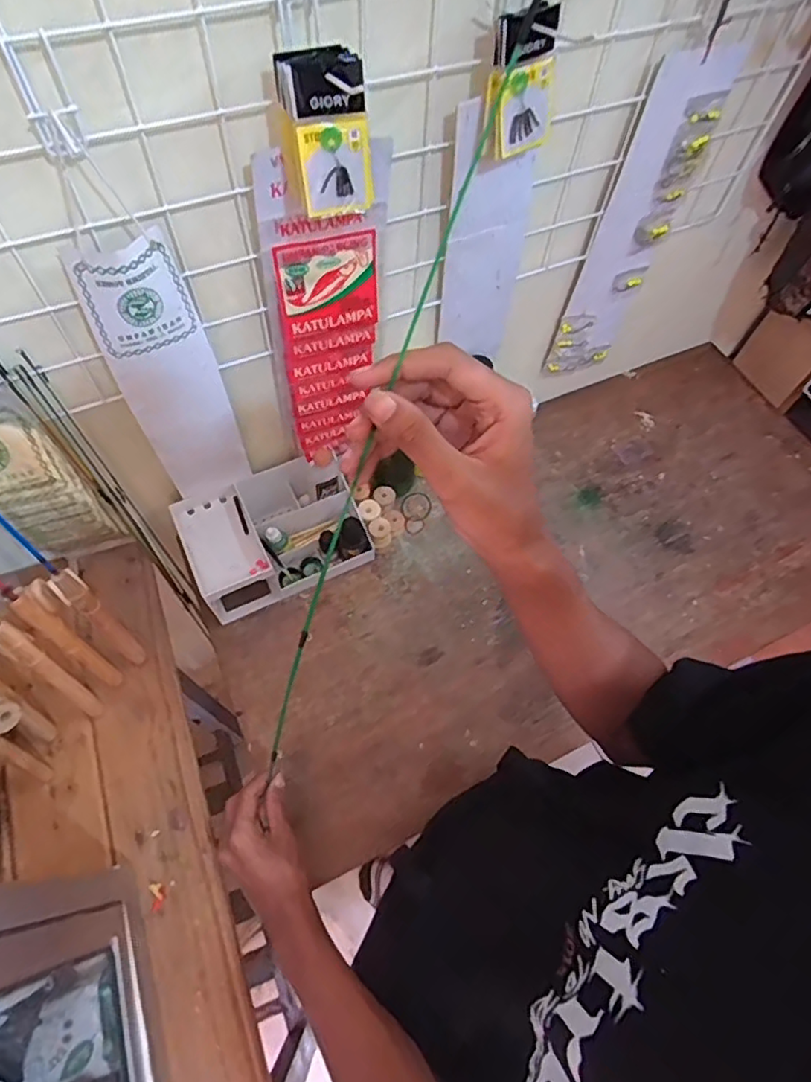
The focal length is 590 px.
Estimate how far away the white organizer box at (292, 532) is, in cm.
80.2
